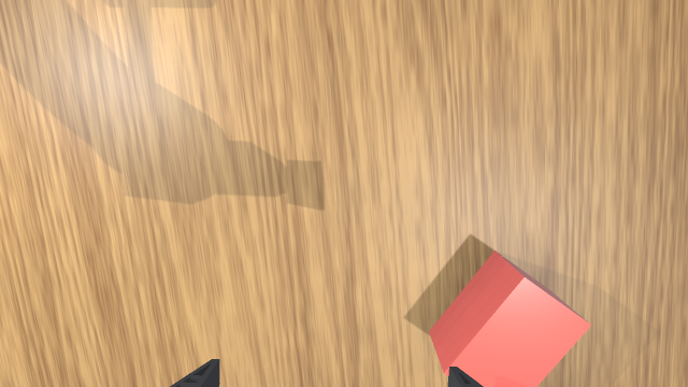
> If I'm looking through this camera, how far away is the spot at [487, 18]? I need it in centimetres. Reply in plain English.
Approximately 27.7 cm.
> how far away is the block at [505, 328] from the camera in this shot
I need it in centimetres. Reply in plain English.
I'd estimate 25.6 cm.
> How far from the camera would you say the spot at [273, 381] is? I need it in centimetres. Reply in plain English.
That's 32.5 cm.
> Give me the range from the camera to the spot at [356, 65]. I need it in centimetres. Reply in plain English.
Its depth is about 28.4 cm.
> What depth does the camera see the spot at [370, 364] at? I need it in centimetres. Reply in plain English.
Around 32.1 cm.
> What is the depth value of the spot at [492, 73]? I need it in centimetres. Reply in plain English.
About 28.3 cm.
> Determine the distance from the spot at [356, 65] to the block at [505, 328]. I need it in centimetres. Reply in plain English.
Estimated: 19.6 cm.
